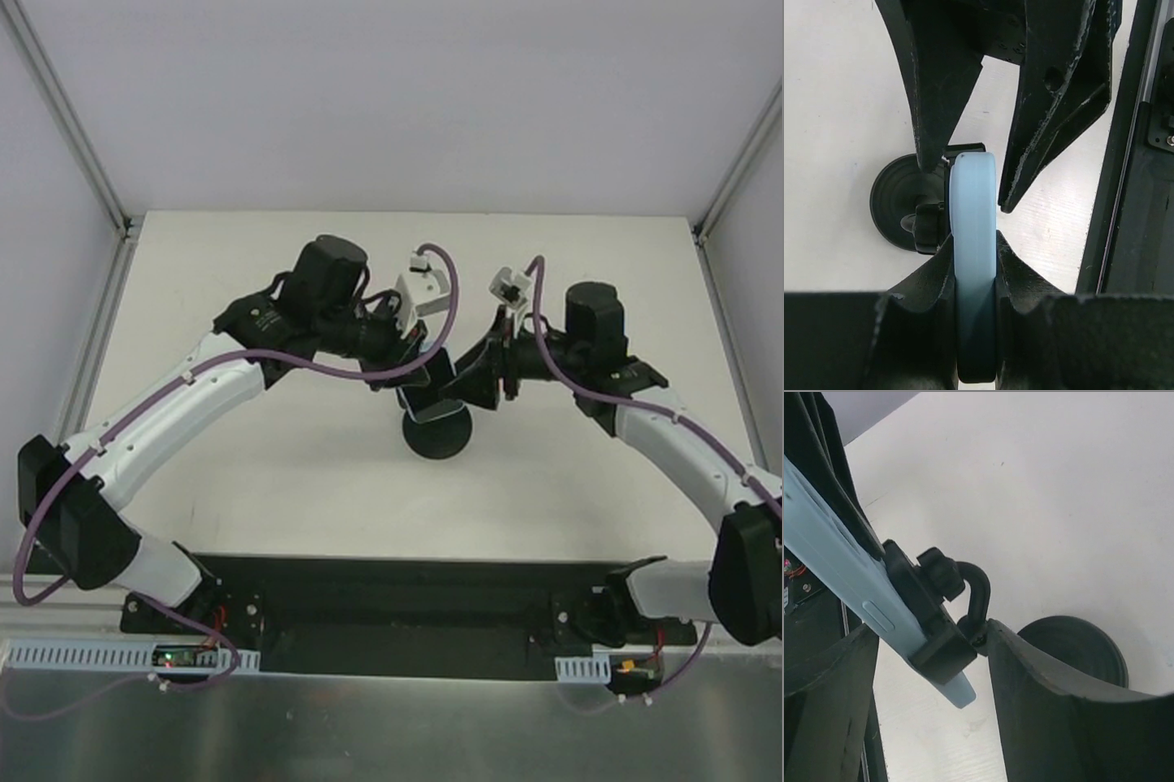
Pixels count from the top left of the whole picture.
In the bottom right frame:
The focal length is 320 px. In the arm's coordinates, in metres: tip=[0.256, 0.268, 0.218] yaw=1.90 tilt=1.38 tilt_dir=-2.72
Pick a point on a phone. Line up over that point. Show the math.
Phone: pixel (821, 547)
Spot straight below the gripper: (932, 628)
Error right in the image ≈ 0.002 m
Error up in the image ≈ -0.001 m
Image right, in the arm's axes = (cos(yaw), sin(yaw)) = (cos(1.90), sin(1.90)) = (-0.323, 0.946)
Image up, in the arm's axes = (-sin(yaw), cos(yaw)) = (-0.946, -0.323)
Move = error right × image right + error up × image up = 0.002 × (-0.323, 0.946) + (-0.001) × (-0.946, -0.323) = (0.000, 0.002) m
New position = tip + move = (0.256, 0.268) + (0.000, 0.002) = (0.256, 0.270) m
Length of the move = √(0.000² + 0.002²) = 0.002 m
Lined up before the move (within 0.02 m)? 0.002 < 0.02, so yes
